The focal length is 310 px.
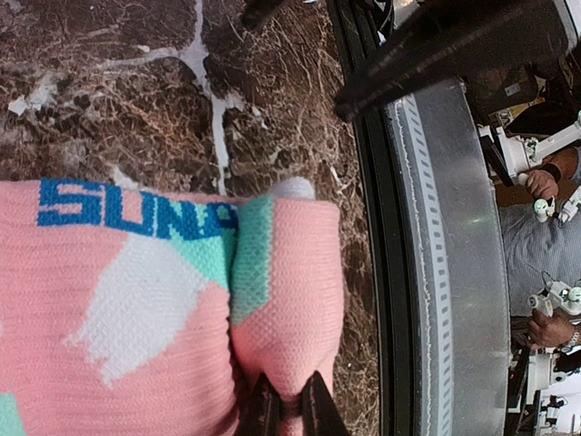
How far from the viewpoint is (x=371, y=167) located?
200 mm

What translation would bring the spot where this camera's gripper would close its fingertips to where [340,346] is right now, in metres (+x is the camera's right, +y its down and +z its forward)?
(0.026, 0.011, 0.053)

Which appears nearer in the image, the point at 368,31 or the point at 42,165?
the point at 42,165

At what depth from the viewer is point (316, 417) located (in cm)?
6.2

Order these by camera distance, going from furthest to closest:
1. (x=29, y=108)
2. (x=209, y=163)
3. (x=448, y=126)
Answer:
(x=448, y=126)
(x=209, y=163)
(x=29, y=108)

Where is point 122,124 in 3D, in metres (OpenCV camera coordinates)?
(-0.055, -0.032, 0.093)

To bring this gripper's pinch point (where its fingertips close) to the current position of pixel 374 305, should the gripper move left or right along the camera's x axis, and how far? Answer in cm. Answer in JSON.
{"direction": "right", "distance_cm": 5.0}

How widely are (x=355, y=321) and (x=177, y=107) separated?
13.2 cm

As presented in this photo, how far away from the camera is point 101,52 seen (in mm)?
90

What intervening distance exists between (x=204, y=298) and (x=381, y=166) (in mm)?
169

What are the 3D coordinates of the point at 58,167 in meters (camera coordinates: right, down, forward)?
(-0.068, -0.016, 0.077)

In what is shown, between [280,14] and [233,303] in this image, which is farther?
[280,14]

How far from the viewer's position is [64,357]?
4.6cm

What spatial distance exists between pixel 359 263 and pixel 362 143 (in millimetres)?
81

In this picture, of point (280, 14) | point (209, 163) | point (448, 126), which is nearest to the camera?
point (209, 163)

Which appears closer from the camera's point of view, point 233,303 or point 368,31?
point 233,303

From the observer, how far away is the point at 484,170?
0.524 m

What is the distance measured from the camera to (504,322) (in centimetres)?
44.5

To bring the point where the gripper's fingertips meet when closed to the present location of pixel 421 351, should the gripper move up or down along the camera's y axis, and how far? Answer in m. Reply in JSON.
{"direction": "down", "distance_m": 0.045}

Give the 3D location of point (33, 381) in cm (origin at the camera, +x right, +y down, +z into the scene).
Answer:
(-4.8, 3.1, 4.0)

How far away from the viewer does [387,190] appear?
206 mm

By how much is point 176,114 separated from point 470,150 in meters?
0.508

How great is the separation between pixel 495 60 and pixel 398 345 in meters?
0.173

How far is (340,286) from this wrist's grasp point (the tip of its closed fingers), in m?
0.035

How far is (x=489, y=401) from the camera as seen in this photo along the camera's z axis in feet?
1.102

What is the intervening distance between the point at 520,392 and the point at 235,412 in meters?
0.724

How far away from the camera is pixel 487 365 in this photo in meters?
0.331
